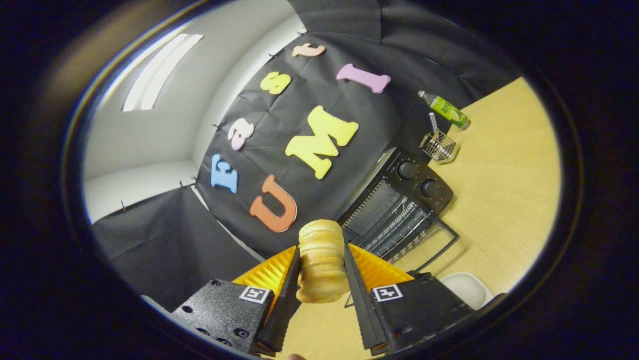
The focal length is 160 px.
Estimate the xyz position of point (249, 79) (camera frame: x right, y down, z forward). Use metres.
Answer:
(-0.564, -0.894, 0.872)

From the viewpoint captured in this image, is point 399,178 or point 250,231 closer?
point 399,178

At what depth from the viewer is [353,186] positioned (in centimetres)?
67.6

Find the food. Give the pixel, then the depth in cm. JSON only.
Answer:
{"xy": [322, 262], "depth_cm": 11.2}

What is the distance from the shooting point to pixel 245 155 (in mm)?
837

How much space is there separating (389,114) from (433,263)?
66.6 centimetres

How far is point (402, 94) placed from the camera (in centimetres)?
59.1

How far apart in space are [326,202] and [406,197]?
42.8cm

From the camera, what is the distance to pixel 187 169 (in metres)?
1.036

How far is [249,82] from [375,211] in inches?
49.44

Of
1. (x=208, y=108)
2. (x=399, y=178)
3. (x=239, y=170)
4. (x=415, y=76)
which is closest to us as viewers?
(x=399, y=178)

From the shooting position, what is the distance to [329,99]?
708 millimetres

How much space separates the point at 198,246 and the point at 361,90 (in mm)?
1429

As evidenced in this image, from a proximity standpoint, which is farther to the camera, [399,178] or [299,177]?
[299,177]

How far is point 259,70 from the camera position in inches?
32.94

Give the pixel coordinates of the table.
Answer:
(499, 170)

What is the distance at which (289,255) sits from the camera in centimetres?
11.7

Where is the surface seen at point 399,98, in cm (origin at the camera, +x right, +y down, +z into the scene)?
(35.7, -45.6, 59.7)

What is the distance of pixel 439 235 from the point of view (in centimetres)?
27.9
